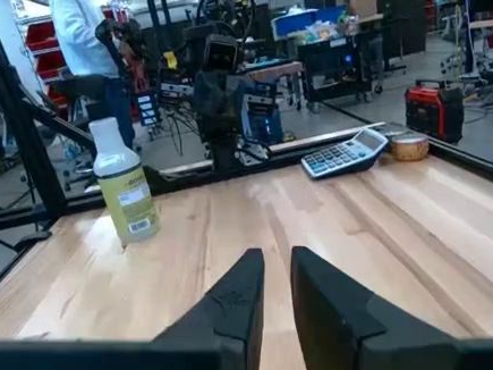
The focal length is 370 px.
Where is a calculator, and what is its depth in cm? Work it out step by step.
Position in the image: (349, 157)
Edge pixels: (309, 174), (386, 138)
Size in the image = √((386 - 309)² + (174 - 138)²) = 85 px
Actual size ≈ 14.4 cm
Depth = focal length · actual size / size in the image = 370 · 14.4 / 85 = 62.7 cm
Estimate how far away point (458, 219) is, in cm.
43.3
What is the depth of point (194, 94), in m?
0.54
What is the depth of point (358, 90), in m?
4.19
